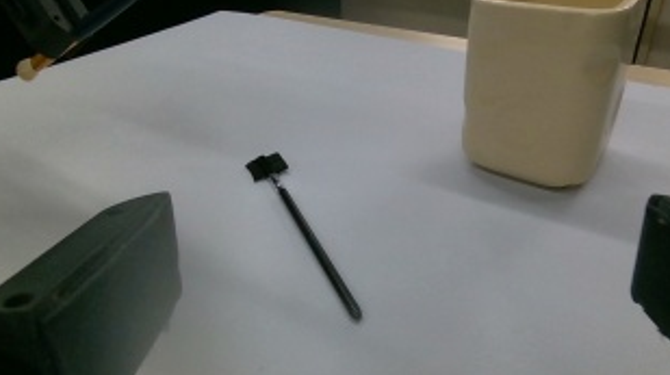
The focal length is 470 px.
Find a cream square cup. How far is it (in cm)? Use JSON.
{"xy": [549, 81], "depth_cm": 25.1}
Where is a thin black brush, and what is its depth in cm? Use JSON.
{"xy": [315, 237], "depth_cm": 26.2}
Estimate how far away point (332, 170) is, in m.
0.33
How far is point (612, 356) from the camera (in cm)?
19.4
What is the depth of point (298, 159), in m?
0.34
